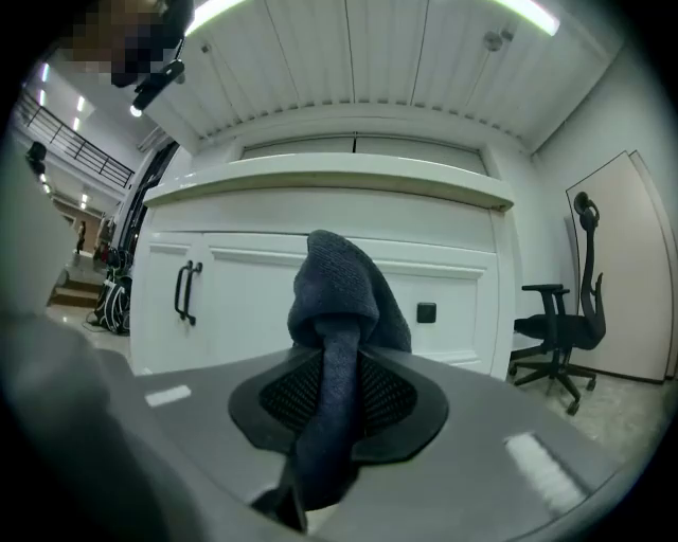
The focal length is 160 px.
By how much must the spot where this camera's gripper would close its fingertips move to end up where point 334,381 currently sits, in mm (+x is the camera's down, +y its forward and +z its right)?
(16, -23, 1)

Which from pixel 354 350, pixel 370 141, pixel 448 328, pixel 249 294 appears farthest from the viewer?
pixel 370 141

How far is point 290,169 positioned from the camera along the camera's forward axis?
23.8 cm

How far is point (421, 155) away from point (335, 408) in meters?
2.198

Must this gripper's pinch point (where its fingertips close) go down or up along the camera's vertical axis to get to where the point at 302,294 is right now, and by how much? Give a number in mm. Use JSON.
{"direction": "up", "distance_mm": 35}

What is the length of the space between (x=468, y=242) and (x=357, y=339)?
268 mm

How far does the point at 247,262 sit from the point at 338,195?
199mm

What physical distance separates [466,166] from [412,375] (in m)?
2.363

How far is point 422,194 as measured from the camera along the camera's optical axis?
0.819ft

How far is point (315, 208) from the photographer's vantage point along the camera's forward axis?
261 mm

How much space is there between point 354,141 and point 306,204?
200.3 cm

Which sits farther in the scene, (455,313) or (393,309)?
(455,313)

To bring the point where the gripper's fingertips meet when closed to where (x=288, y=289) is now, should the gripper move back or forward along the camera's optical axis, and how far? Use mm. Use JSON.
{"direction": "forward", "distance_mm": 137}

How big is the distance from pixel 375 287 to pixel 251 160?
0.335 meters

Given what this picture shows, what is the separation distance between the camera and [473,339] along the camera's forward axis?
0.691 feet

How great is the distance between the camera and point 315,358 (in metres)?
0.086

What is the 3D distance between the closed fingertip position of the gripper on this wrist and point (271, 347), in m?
0.182

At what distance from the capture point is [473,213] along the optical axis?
244mm

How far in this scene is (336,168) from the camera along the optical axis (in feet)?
0.768

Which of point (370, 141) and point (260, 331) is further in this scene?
point (370, 141)

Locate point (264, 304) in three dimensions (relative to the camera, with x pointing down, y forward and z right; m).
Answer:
(0.062, 0.242, -0.130)

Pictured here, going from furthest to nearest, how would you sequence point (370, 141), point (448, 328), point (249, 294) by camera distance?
point (370, 141) → point (249, 294) → point (448, 328)

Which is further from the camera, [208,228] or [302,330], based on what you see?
[208,228]

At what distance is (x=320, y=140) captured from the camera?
5.592 ft

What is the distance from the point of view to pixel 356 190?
0.262 meters

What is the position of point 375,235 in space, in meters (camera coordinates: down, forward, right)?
(-0.050, 0.248, 0.051)

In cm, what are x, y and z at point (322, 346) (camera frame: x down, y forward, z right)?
(5.2, 9.5, -1.3)
